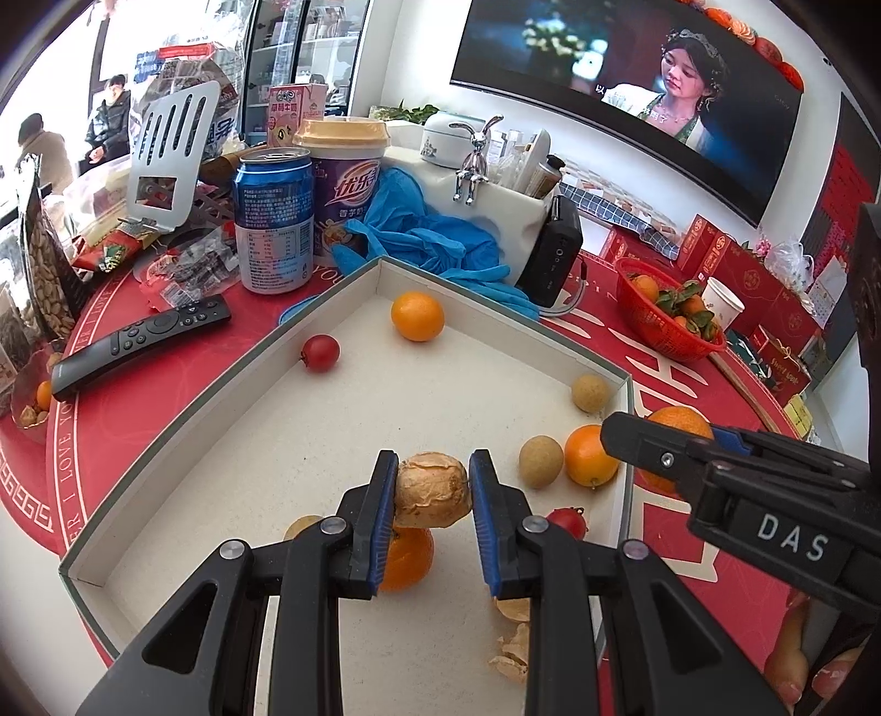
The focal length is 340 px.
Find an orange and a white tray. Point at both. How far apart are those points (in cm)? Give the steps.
Orange: pixel (417, 316), depth ≈ 21.6 cm
White tray: pixel (276, 438), depth ≈ 16.3 cm
Difference across the image ≈ 10.2 cm
Depth difference = 21.6 − 16.3 = 5.3 cm
Straight-line distance = √(difference across the image² + depth difference²) = √(10.2² + 5.3²) = 11.5 cm
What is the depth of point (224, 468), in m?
0.14
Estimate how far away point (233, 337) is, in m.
0.21
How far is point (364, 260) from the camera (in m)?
0.26
